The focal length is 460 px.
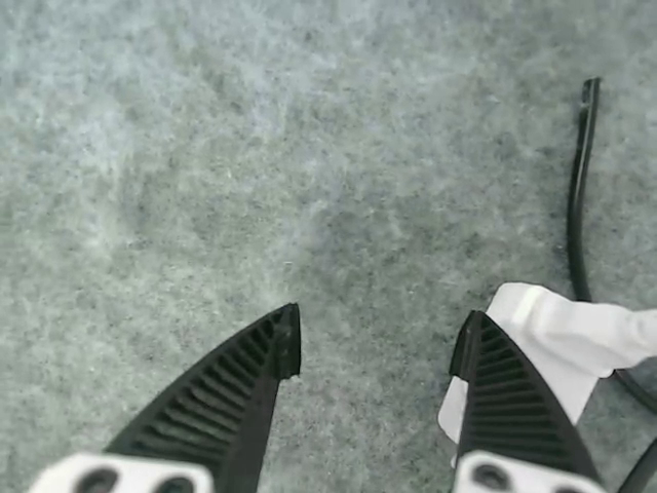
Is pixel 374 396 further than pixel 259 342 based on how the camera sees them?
Yes

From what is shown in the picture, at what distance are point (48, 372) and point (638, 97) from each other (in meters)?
0.200

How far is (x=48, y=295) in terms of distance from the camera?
0.142m

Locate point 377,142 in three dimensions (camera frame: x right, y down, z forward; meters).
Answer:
(0.012, -0.032, 0.140)

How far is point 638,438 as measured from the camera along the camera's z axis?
0.494 ft

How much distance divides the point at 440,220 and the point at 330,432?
76mm

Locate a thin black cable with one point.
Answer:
[581, 184]

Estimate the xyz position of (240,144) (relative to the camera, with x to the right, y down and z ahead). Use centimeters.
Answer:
(-3.0, -3.1, 14.0)

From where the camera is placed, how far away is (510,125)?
0.462ft

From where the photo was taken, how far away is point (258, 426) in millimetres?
96

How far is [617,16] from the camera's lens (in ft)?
0.456

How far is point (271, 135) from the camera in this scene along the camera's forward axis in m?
0.140

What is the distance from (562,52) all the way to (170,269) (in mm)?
135

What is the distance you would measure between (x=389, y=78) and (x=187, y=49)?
0.060 metres

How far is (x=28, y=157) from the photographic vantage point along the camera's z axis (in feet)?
0.455

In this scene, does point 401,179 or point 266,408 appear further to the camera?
point 401,179

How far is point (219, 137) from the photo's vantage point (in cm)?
13.9

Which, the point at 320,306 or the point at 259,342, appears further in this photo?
the point at 320,306
